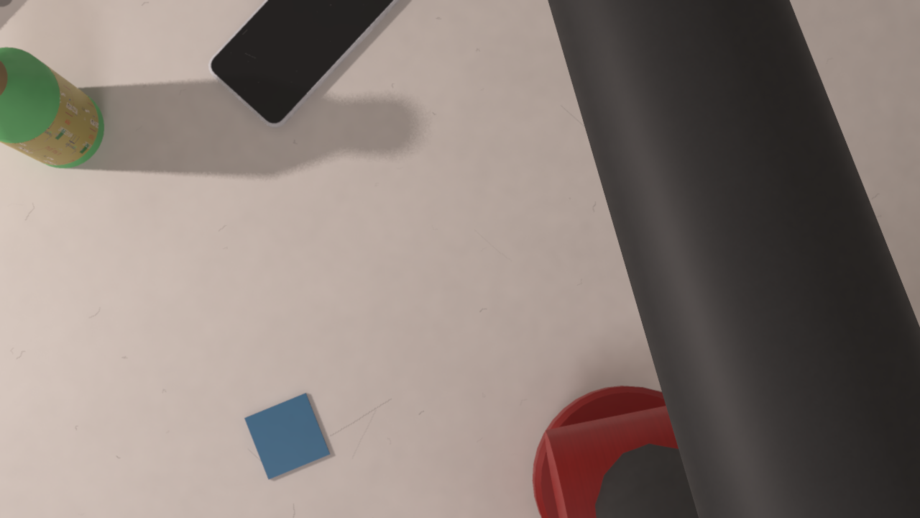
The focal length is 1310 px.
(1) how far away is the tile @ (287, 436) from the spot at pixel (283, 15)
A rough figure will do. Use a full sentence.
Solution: The distance of the spot at pixel (283, 15) from the tile @ (287, 436) is about 0.30 m.
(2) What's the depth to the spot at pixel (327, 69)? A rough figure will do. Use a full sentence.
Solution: The spot at pixel (327, 69) is at a depth of 0.92 m.
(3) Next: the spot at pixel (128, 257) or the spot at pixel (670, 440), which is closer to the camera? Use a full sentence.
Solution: Of the spot at pixel (128, 257) and the spot at pixel (670, 440), nearest the camera position is the spot at pixel (670, 440).
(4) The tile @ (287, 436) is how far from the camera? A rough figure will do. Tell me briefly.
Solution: The tile @ (287, 436) lies at roughly 0.91 m from the camera.
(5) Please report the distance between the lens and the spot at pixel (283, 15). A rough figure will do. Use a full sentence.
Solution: The photo places the spot at pixel (283, 15) at a depth of 0.93 m.
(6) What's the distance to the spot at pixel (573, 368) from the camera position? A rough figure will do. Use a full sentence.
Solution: The photo places the spot at pixel (573, 368) at a depth of 0.91 m.
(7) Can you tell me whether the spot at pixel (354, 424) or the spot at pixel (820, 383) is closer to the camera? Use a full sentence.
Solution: Out of the spot at pixel (354, 424) and the spot at pixel (820, 383), closest to the camera is the spot at pixel (820, 383).
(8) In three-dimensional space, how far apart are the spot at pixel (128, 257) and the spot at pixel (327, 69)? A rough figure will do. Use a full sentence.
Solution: From the spot at pixel (128, 257) to the spot at pixel (327, 69) it is 0.19 m.
